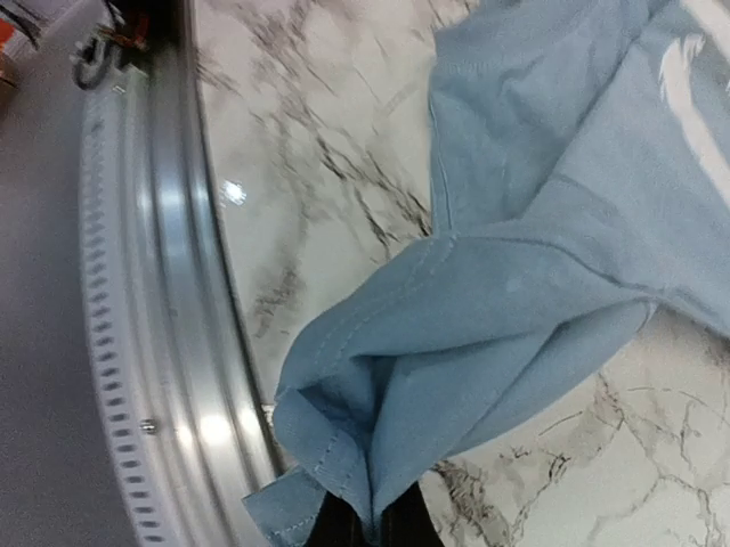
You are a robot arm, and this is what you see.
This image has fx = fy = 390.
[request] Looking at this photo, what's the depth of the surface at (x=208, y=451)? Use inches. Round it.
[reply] Roughly 8 inches
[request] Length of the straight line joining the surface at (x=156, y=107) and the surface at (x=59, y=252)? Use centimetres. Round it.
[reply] Roughly 14 centimetres
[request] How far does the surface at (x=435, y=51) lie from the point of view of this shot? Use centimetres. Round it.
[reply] Roughly 21 centimetres
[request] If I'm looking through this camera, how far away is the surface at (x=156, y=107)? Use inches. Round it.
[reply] Roughly 10 inches
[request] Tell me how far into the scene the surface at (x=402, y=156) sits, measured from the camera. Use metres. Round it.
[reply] Roughly 0.20 metres
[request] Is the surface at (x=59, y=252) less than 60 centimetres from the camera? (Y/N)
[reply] Y
